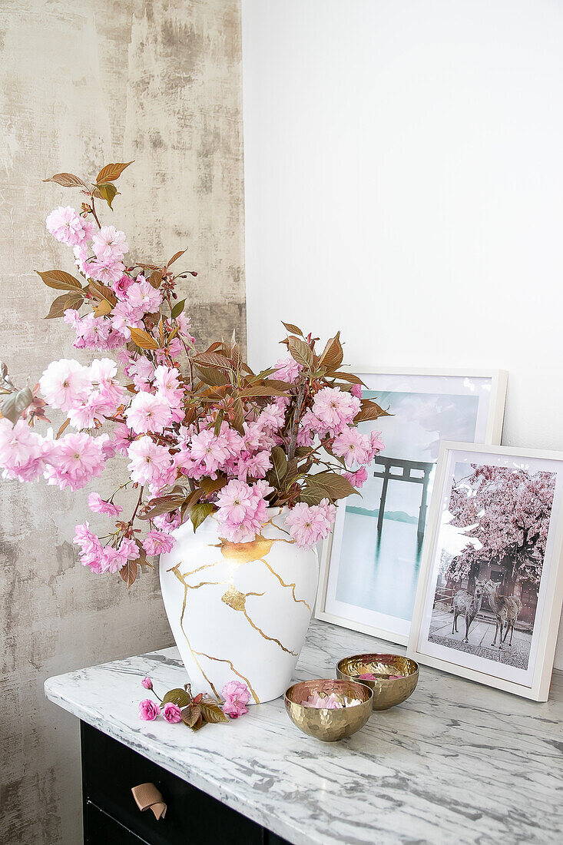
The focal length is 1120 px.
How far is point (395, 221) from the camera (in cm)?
170.7
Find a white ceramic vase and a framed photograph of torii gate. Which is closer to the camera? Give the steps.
White ceramic vase: pixel (240, 606), depth ~ 140.8 cm
Framed photograph of torii gate: pixel (402, 492), depth ~ 167.9 cm
Depths: 140.8 < 167.9
Closer to the camera: white ceramic vase
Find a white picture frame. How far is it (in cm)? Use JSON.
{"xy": [335, 540], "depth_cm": 177.5}
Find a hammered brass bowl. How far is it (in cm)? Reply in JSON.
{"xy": [326, 716], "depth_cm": 130.4}
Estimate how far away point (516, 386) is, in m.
1.561
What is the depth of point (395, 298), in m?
1.719
